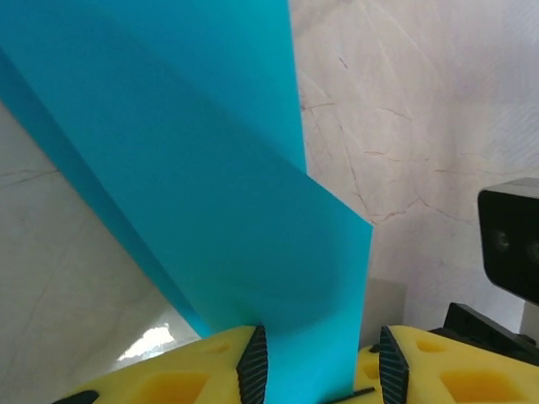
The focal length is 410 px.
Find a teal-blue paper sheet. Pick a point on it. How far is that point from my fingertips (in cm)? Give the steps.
Where the fingertips would meet: pixel (322, 347), depth ≈ 9.3 cm
Teal-blue paper sheet: pixel (145, 68), depth ≈ 8.3 cm
Ahead = object depth - fingertip depth = 8.3 - 9.3 = -1.0 cm
Right of the fingertips ≈ -3.7 cm
Down from the fingertips ≈ -6.1 cm
Straight-line distance = √(ahead² + right² + down²) = √((-1.0)² + (-3.7)² + (-6.1)²) = 7.2 cm
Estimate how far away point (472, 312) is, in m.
0.182
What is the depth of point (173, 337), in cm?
10.2
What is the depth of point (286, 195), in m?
0.109
